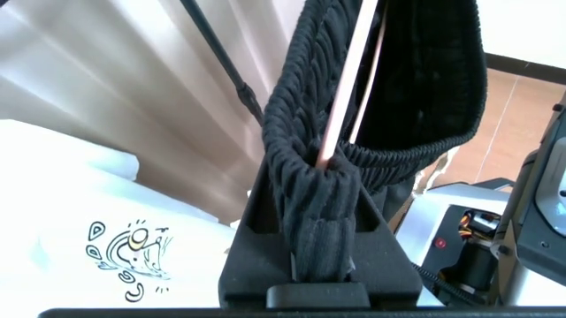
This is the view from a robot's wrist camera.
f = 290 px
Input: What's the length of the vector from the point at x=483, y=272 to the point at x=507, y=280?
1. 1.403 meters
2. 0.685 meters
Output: 2
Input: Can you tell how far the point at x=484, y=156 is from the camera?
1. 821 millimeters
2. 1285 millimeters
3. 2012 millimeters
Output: 2
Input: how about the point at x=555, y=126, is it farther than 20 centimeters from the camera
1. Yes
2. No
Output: 1
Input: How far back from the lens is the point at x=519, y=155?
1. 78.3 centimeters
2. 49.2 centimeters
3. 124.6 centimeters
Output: 3
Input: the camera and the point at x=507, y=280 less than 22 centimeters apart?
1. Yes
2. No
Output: 2
